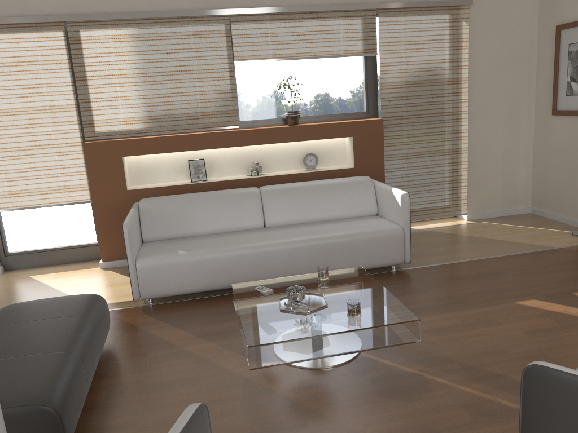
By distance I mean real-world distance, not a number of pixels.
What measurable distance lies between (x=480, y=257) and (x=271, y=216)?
1.86 m

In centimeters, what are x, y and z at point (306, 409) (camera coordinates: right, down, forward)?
(9, 93, 240)

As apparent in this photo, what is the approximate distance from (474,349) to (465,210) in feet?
9.81

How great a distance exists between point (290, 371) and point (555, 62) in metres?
4.31

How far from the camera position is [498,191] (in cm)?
562

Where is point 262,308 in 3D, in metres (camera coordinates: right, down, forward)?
(-0.15, 0.53, 2.86)

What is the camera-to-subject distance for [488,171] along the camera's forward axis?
5.54 meters

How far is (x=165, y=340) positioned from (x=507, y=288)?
244 cm

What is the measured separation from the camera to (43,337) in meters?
2.57

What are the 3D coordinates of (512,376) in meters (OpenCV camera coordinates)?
(1.14, 0.82, 2.55)

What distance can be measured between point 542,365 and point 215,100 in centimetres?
396

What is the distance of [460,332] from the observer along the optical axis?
305cm

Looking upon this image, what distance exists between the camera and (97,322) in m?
2.90

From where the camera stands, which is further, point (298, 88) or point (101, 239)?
point (298, 88)

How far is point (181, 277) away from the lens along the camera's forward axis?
12.4 feet

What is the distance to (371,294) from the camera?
9.67 feet

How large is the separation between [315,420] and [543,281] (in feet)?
7.61

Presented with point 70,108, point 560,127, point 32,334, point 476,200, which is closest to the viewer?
point 32,334

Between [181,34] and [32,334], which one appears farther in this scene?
[181,34]

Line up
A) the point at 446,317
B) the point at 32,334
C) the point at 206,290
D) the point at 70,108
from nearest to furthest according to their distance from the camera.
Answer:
the point at 32,334, the point at 446,317, the point at 206,290, the point at 70,108

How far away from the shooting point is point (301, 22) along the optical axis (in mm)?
4794

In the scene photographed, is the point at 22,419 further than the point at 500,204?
No

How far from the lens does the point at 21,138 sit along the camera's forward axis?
4525 mm
